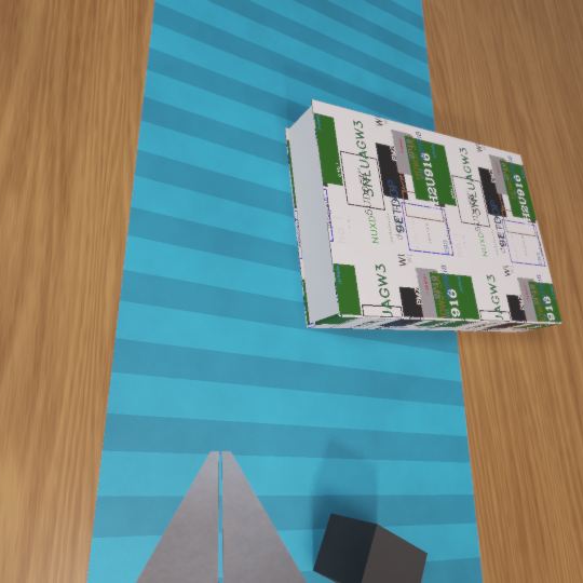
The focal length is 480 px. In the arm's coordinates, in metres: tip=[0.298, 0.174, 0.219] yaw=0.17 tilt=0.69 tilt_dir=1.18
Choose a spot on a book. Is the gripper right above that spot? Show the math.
Book: at (412, 229)
Spot straight below the gripper: (117, 449)
Offset right in the picture ≈ 0.181 m
Offset up in the picture ≈ 0.136 m
Picture right, in the arm's axes = (cos(yaw), sin(yaw)) = (cos(0.17), sin(0.17)) = (0.986, 0.169)
Picture up, in the arm's axes = (-sin(yaw), cos(yaw)) = (-0.169, 0.986)
Move = offset right * picture right + offset up * picture up = 0.181 * (0.986, 0.169) + 0.136 * (-0.169, 0.986) = (0.155, 0.165) m
Goal = tip + move = (0.298, 0.174) + (0.155, 0.165) = (0.453, 0.339) m
Distance to move = sqrt(0.155^2 + 0.165^2) = 0.226 m
Lined up (within 0.02 m)? 0.226 >= 0.02, so no
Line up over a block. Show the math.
Block: at (367, 554)
Spot straight below the gripper: (117, 449)
Offset right in the picture ≈ 0.117 m
Offset up in the picture ≈ -0.051 m
Picture right, in the arm's axes = (cos(yaw), sin(yaw)) = (cos(0.17), sin(0.17)) = (0.986, 0.169)
Picture up, in the arm's axes = (-sin(yaw), cos(yaw)) = (-0.169, 0.986)
Move = offset right * picture right + offset up * picture up = 0.117 * (0.986, 0.169) + (-0.051) * (-0.169, 0.986) = (0.124, -0.031) m
Goal = tip + move = (0.298, 0.174) + (0.124, -0.031) = (0.422, 0.143) m
Distance to move = sqrt(0.124^2 + (-0.031)^2) = 0.128 m
Lined up before moving (within 0.02 m)? 0.128 >= 0.02, so no
